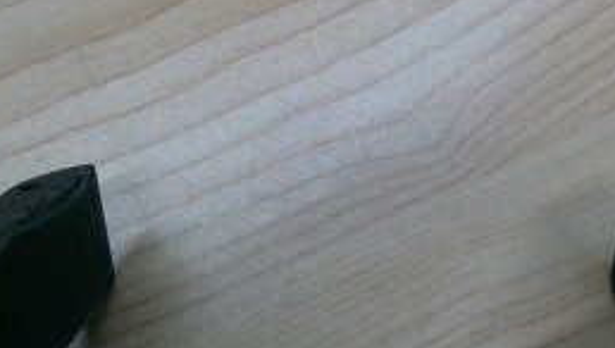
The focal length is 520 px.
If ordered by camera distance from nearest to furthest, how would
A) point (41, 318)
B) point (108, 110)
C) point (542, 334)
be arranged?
point (41, 318), point (542, 334), point (108, 110)

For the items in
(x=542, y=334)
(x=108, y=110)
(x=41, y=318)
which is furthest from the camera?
(x=108, y=110)

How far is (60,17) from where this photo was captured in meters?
0.120

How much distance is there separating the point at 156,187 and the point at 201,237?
14 millimetres

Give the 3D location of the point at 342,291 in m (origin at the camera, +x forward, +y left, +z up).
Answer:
(0.093, -0.006, -0.022)

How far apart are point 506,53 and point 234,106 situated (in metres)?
0.061

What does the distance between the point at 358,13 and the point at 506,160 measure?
0.156 feet

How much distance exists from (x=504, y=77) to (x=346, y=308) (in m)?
0.061

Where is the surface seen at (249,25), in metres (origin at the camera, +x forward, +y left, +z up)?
(0.119, 0.013, 0.033)

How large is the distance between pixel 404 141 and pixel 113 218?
0.194 feet

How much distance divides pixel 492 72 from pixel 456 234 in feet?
0.128

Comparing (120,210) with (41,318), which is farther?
(120,210)

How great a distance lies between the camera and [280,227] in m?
0.099

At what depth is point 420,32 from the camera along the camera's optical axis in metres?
0.118

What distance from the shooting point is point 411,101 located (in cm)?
11.0

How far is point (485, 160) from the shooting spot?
104 millimetres

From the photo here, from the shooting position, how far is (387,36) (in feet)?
0.385

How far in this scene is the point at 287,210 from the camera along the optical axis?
10.0 cm

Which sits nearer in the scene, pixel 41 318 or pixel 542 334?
pixel 41 318

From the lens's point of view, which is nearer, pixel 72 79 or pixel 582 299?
pixel 582 299

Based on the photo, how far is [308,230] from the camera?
3.88 inches

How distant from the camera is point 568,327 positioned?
0.090 m

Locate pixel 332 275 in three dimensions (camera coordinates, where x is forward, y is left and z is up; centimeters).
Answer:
(9.5, -0.5, -1.9)
